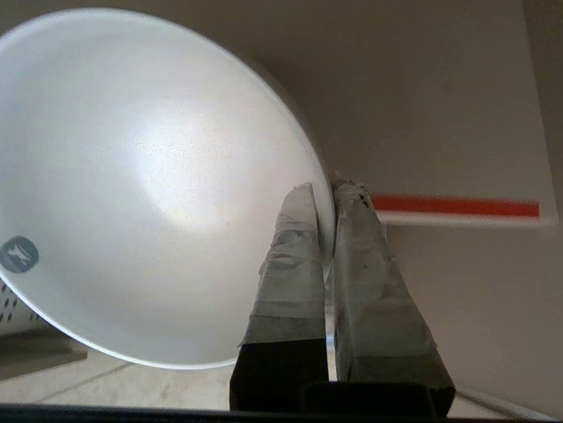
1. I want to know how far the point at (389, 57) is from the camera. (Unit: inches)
Roughly 9.4 inches.
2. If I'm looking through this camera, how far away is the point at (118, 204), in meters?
Roughly 0.152 meters.
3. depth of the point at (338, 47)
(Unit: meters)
Roughly 0.239 meters.
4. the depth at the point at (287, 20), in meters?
Roughly 0.243 meters.
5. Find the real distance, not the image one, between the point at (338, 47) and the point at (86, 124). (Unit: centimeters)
Roughly 16.3 centimeters.
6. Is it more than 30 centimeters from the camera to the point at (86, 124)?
No.
